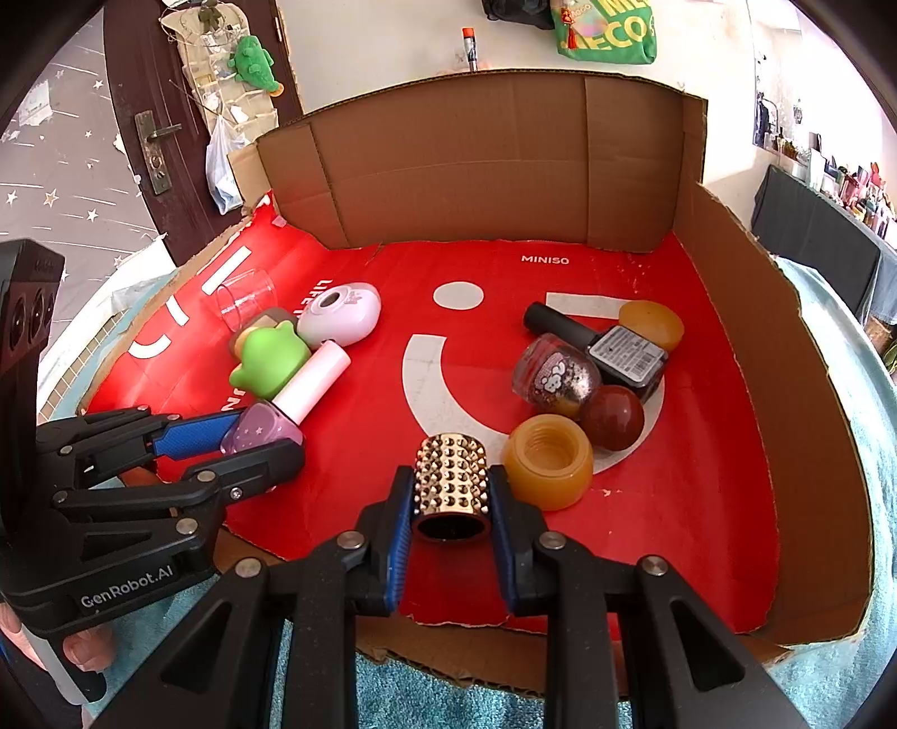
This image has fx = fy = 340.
Q: Knock the gold studded cylinder at pixel (x=451, y=480) into the brown ball at pixel (x=611, y=417): which way does the brown ball at pixel (x=611, y=417) go on camera, left or right?
1) right
2) left
A: 1)
Q: A point one quarter of the way from the brown ball at pixel (x=611, y=417) toward the gold studded cylinder at pixel (x=451, y=480) lies on which side of the brown ball at pixel (x=611, y=417), right or left?
1) right
2) left
A: 2)
